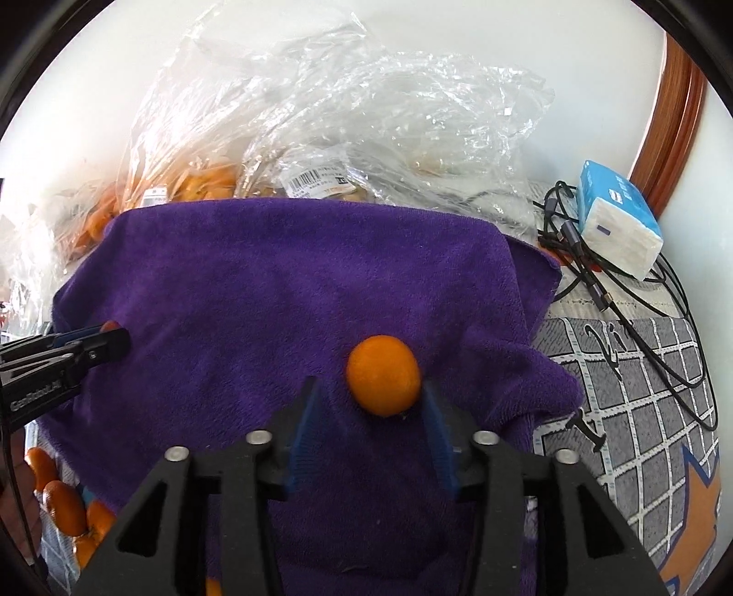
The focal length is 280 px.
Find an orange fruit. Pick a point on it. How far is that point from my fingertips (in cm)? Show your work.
Where the fingertips would meet: pixel (374, 390), depth ≈ 12.9 cm
Orange fruit: pixel (383, 371), depth ≈ 11.3 cm
Forward = object depth - fingertip depth = 11.3 - 12.9 = -1.6 cm
Right of the fingertips ≈ 0.3 cm
Down from the fingertips ≈ -1.3 cm
Straight-line distance = √(forward² + right² + down²) = √((-1.6)² + 0.3² + (-1.3)²) = 2.1 cm
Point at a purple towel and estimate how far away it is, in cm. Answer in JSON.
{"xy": [237, 300], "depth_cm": 16.2}
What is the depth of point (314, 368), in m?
0.137
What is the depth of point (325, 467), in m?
0.110
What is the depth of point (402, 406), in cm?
11.3
